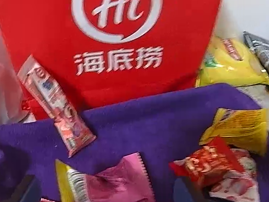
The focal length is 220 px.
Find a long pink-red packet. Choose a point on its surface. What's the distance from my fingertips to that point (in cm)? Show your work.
Where the fingertips would meet: pixel (107, 178), depth: about 13.1 cm
Long pink-red packet: pixel (56, 103), depth: about 20.9 cm
Ahead = object depth - fingertip depth = 20.9 - 13.1 = 7.8 cm
Right of the fingertips: about -5.0 cm
Down from the fingertips: about -5.2 cm
Distance = sqrt(ahead^2 + right^2 + down^2) = sqrt(7.8^2 + (-5.0)^2 + (-5.2)^2) = 10.6 cm
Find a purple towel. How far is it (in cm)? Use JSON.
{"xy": [147, 116], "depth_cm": 27.5}
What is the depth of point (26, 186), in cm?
9.5
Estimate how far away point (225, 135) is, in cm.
23.0
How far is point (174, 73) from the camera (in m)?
0.252
